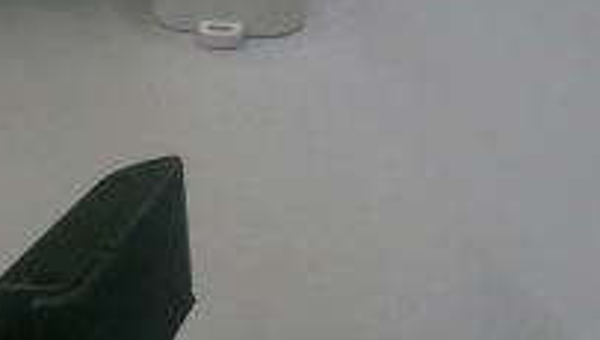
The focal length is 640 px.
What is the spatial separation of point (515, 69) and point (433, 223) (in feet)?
0.336

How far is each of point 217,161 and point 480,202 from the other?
9.4 centimetres

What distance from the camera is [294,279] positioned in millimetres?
197

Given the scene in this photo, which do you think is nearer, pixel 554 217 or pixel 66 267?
pixel 66 267

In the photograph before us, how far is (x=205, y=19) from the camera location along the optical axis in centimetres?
28.3

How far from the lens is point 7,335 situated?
70 mm

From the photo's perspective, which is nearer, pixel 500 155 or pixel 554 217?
pixel 554 217

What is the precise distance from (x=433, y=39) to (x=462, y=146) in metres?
0.072

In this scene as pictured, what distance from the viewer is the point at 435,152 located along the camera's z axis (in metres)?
0.239

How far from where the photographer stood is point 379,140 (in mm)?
242

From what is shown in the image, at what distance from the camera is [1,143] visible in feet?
0.776

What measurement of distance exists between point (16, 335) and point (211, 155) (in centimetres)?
16.7

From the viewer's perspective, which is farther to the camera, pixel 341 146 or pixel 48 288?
pixel 341 146

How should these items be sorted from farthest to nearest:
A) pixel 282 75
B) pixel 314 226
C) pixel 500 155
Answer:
pixel 282 75
pixel 500 155
pixel 314 226

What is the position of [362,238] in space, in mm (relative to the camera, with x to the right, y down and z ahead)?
(21, 22, 209)

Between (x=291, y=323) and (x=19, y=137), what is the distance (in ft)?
0.409

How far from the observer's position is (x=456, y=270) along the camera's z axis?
20.1 centimetres

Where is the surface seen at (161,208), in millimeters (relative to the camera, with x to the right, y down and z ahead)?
(-18, 5, 88)

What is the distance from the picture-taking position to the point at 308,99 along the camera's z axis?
0.848ft

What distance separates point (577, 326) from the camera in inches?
7.37

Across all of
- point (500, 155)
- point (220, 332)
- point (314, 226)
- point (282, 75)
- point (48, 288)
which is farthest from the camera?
point (282, 75)

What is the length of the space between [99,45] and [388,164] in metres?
0.137

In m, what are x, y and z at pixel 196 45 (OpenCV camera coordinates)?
(-0.045, -0.054, 0.283)
